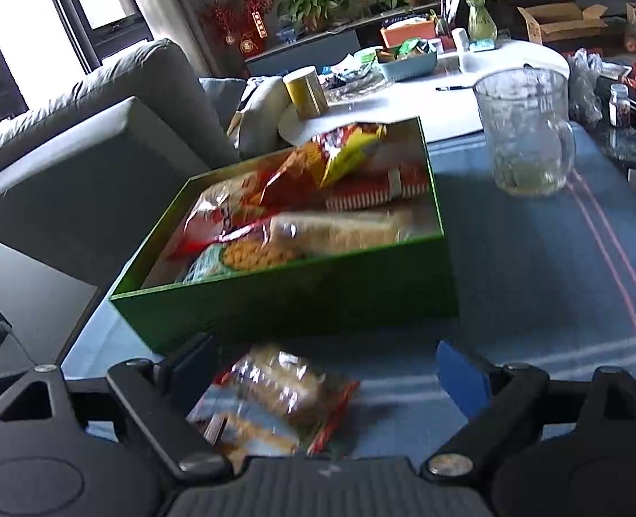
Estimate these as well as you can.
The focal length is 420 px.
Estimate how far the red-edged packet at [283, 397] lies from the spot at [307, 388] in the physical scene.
~0.016 meters.
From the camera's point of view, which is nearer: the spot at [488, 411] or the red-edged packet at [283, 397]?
The spot at [488, 411].
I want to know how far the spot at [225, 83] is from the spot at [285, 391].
~0.815 meters.
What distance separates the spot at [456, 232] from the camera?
~0.346 meters.
